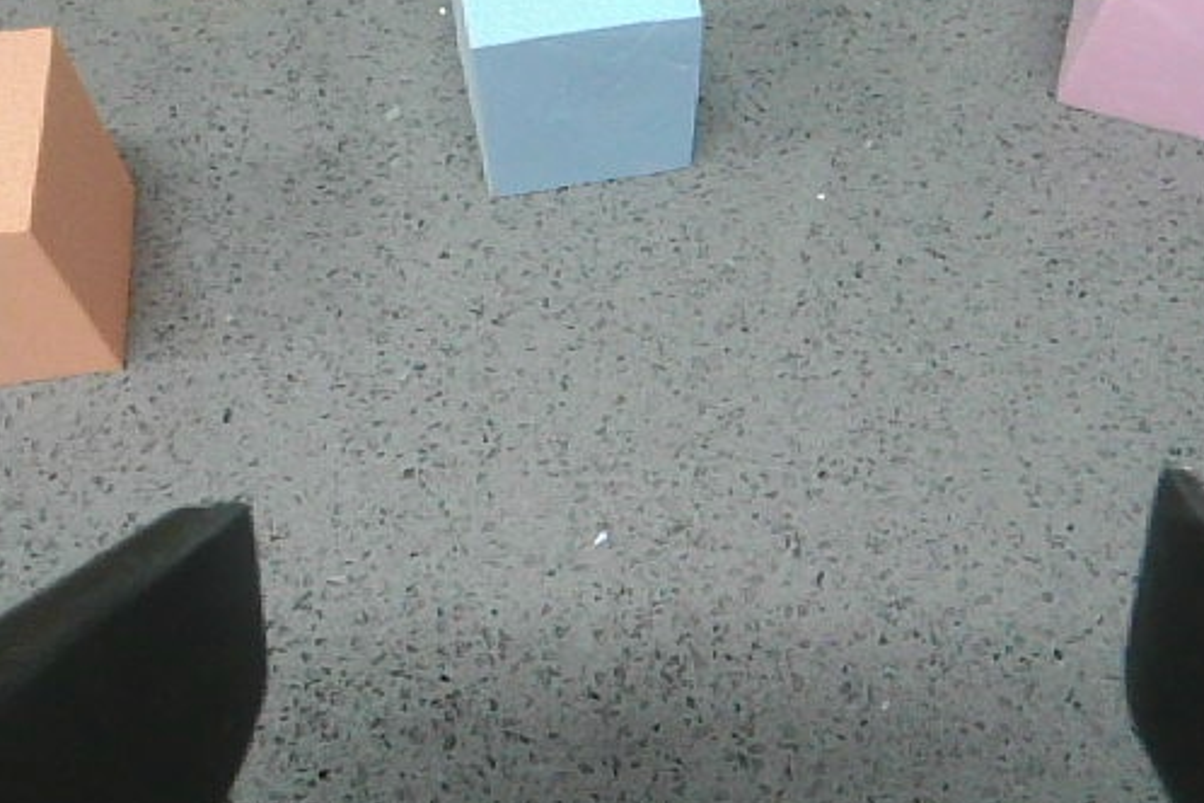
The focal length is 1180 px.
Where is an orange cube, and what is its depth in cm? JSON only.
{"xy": [25, 180], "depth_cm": 25.8}
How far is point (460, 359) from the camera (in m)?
0.310
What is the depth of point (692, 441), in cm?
30.2
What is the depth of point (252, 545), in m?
0.098
